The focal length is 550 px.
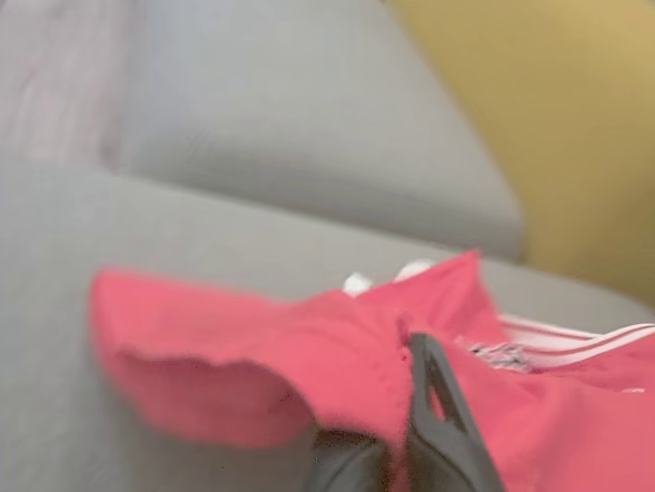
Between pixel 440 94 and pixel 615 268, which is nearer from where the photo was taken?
pixel 615 268

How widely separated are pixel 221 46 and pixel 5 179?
1.439 ft

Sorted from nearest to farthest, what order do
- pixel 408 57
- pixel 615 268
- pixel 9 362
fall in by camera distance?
1. pixel 9 362
2. pixel 615 268
3. pixel 408 57

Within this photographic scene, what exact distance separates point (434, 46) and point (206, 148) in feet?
2.831

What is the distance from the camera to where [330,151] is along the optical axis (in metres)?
0.673

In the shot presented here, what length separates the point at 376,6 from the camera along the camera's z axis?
120.4 centimetres

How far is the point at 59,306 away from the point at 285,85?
0.481 m

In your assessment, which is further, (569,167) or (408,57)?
(408,57)

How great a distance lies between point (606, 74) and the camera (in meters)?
0.840

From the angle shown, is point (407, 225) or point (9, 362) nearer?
point (9, 362)

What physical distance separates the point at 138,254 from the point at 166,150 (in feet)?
1.075

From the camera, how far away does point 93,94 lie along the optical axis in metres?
1.203

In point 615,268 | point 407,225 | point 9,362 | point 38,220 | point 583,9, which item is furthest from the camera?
point 583,9

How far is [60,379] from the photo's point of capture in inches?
10.70

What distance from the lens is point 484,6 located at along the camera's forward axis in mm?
1178

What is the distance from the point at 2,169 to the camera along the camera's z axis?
380mm

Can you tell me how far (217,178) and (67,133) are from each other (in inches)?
22.31

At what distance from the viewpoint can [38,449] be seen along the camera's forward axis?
0.797ft

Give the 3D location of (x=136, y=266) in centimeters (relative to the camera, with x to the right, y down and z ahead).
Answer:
(-11.6, 1.3, 34.9)

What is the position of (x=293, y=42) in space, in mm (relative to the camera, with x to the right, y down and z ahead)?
(-47, -296, 841)

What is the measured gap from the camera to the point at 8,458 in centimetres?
23.6

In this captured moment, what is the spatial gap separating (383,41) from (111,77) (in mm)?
619

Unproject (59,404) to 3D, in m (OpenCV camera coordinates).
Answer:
(-0.125, 0.075, 0.262)
